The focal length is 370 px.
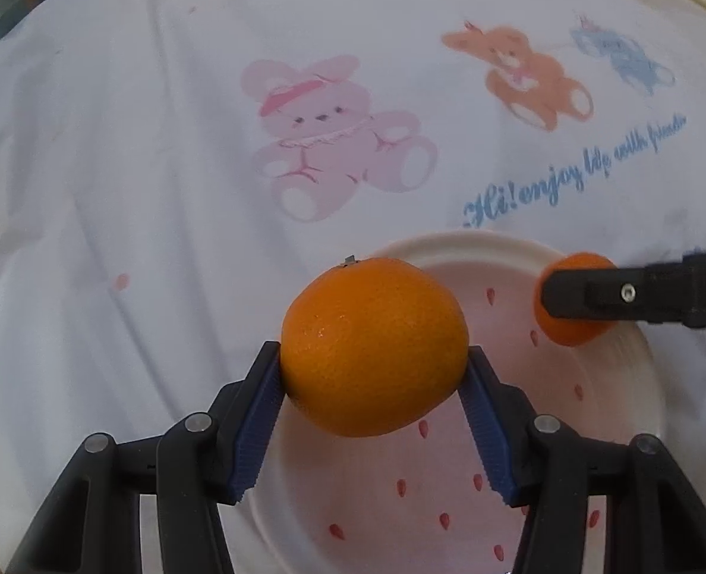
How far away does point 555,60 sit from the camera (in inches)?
9.52

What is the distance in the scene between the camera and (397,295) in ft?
0.337

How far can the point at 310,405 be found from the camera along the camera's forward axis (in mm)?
101

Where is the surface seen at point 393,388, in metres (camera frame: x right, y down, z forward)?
(0.010, 0.027, 0.095)

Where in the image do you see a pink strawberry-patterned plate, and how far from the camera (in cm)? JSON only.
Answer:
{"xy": [369, 509], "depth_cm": 14.4}

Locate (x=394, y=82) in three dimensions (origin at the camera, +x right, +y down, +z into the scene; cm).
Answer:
(2.9, -14.7, 23.4)

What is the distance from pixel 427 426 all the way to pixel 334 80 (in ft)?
0.772

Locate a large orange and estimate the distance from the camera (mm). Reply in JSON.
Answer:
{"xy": [371, 348], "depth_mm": 95}

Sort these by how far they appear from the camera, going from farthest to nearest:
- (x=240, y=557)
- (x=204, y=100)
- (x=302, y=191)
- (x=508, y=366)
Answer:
(x=204, y=100)
(x=302, y=191)
(x=508, y=366)
(x=240, y=557)

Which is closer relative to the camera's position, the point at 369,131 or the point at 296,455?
the point at 296,455

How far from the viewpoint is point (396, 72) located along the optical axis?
23.8 centimetres

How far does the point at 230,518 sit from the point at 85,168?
244 mm

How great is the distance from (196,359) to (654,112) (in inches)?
15.68

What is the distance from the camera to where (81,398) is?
0.144 meters

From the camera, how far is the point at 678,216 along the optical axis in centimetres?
18.2

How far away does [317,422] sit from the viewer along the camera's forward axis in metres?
0.105

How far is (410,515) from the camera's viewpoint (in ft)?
0.471

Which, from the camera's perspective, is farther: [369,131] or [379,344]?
[369,131]

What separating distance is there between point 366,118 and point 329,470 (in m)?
0.208
